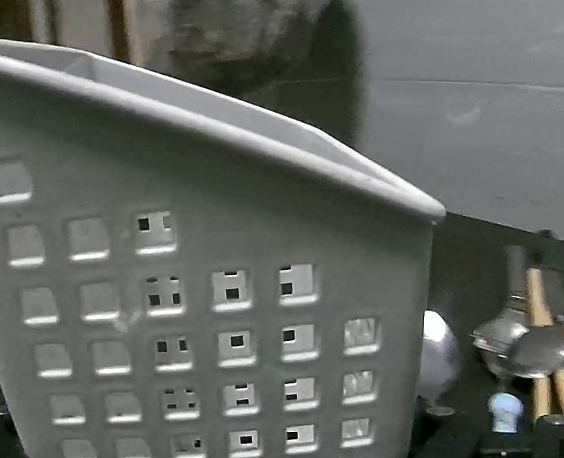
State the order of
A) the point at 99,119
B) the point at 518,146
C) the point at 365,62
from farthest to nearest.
the point at 365,62, the point at 518,146, the point at 99,119

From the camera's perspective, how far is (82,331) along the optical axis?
80 millimetres

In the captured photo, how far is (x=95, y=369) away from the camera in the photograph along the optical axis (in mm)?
82

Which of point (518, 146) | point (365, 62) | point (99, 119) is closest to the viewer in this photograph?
point (99, 119)

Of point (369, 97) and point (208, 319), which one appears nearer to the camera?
point (208, 319)

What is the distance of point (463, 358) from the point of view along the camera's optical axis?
0.29 m

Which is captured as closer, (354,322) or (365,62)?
(354,322)

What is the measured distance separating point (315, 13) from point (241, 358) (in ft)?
1.69

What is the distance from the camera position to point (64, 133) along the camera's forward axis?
0.07 meters

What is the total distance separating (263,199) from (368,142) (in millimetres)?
591

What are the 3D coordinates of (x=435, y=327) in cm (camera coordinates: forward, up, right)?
(27.6, -5.1, 8.2)

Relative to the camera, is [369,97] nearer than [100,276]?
No

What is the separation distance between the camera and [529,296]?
319 mm

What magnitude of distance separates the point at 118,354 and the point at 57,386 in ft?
0.04

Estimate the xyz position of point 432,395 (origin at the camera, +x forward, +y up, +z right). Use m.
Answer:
(0.254, -0.081, 0.076)

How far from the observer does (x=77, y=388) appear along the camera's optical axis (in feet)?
0.27

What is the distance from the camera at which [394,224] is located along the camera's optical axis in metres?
0.08

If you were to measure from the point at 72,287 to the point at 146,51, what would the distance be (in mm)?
489

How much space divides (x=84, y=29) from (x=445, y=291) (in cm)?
143.0

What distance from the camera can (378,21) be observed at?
585 millimetres

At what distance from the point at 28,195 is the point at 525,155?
1.635ft

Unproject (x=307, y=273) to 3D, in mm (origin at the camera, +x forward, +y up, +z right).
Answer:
(80, -7, 4)

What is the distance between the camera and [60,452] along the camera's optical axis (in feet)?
0.28
